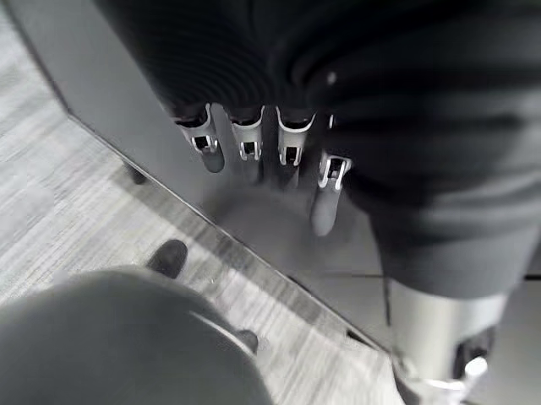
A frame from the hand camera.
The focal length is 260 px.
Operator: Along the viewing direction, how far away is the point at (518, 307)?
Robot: That's 0.185 m.
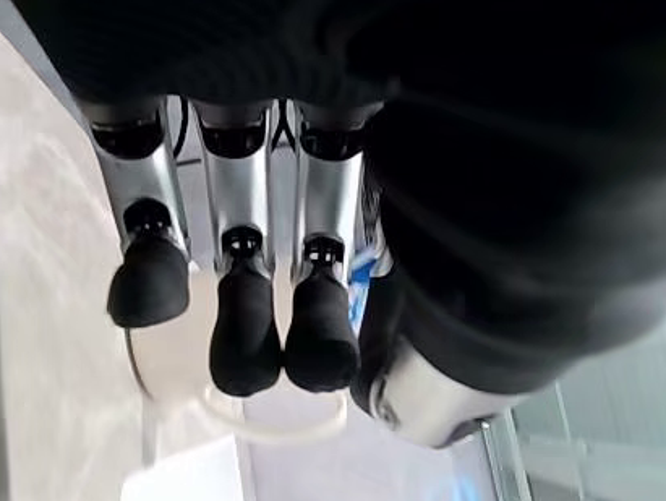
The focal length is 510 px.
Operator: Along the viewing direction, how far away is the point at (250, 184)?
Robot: That's 0.140 m.
